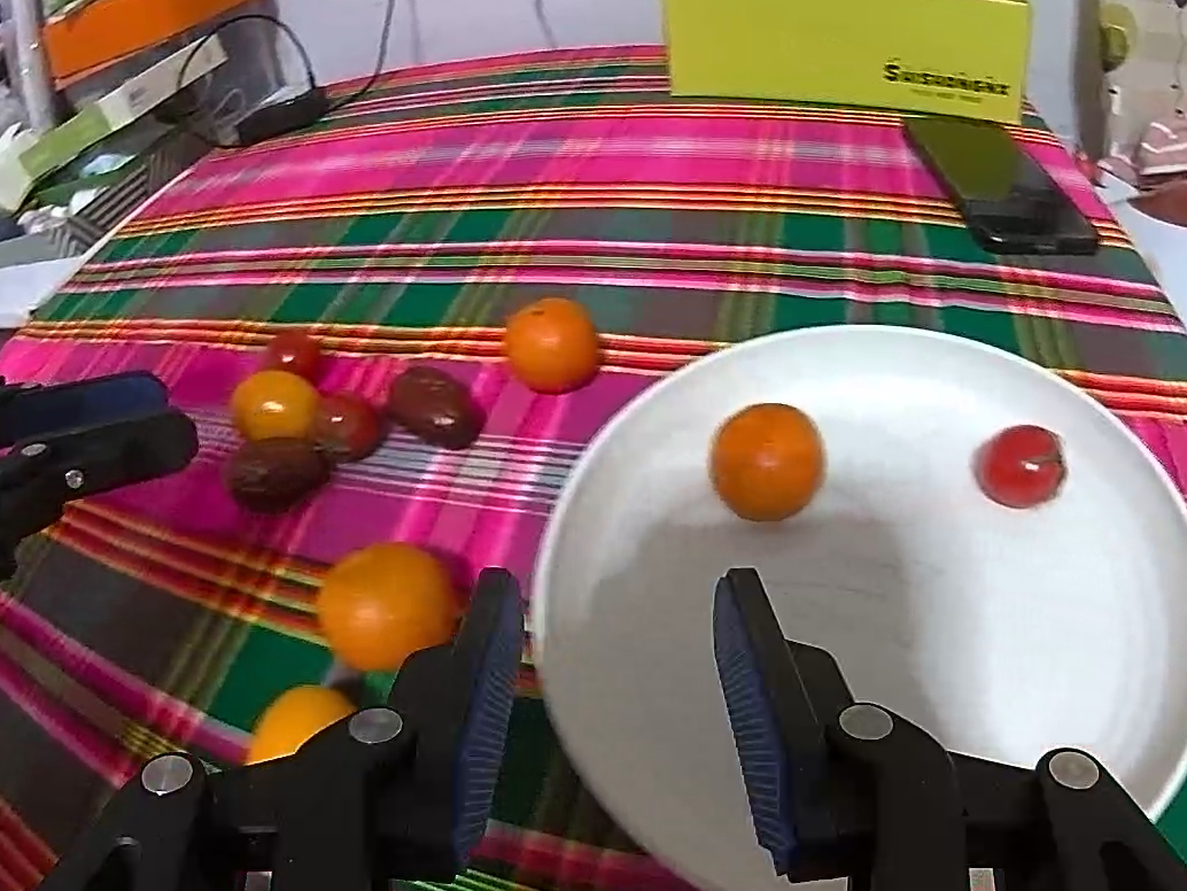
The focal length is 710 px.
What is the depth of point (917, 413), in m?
0.227
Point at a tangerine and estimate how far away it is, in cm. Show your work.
Pixel: (766, 466)
Edge pixels: (766, 403), (766, 520)
Apparent size = 520 − 403 = 117 px
Actual size ≈ 3.4 cm
Depth = focal length × actual size ÷ apparent size = 710 × 3.4 ÷ 117 = 20.6 cm
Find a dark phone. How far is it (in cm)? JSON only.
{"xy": [1002, 192], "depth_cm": 33.4}
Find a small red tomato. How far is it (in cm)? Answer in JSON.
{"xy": [1021, 466], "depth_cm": 19.0}
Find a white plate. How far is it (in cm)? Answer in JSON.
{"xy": [1065, 622], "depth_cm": 16.6}
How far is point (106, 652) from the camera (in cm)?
20.4
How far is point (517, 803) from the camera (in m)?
0.161
